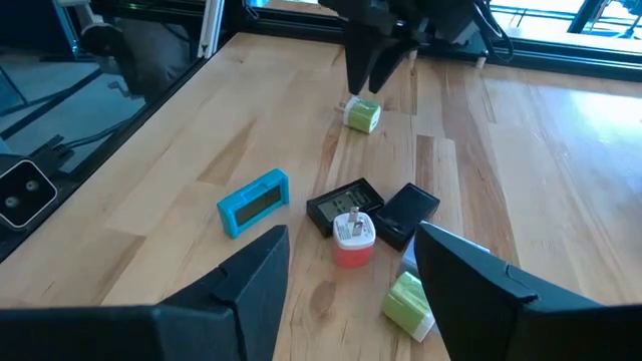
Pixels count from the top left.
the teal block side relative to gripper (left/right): left
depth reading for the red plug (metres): 0.240
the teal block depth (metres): 0.271
